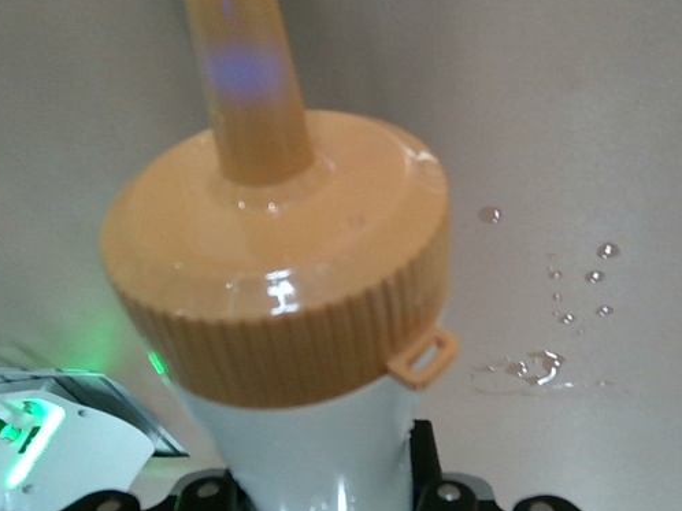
Looking at this photo, what's the depth of the spot at column 301, row 385?
Answer:
About 3.1 inches
Estimate the camera's range to the spot at column 308, row 399.
Answer:
About 3.2 inches
Say the depth of the spot at column 296, row 436.
Answer:
About 3.5 inches
I need to know which of the spot at column 6, row 69 and the spot at column 560, row 440 is farther from the camera.
Answer:
The spot at column 560, row 440
What's the camera depth reading for the spot at column 427, row 315?
Answer:
About 3.1 inches
Depth estimate for the spot at column 610, row 136, please.
Answer:
About 9.8 inches
